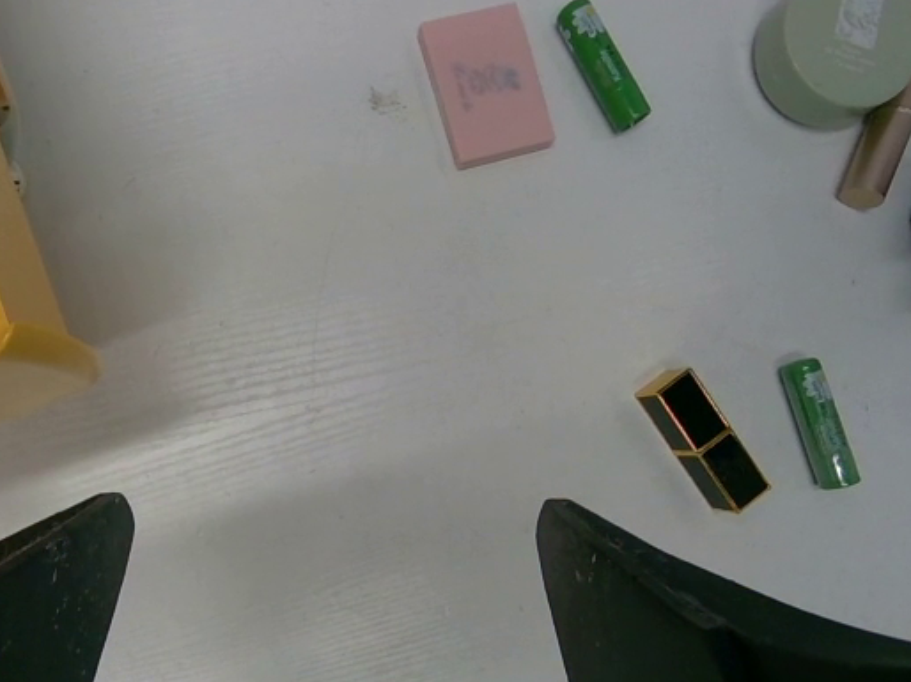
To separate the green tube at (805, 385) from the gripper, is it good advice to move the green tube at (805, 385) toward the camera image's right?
yes
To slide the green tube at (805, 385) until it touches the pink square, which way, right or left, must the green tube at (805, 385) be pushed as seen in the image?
left
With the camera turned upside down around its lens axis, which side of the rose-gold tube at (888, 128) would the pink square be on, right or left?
right
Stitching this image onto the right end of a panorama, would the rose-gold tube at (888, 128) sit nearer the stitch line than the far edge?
no
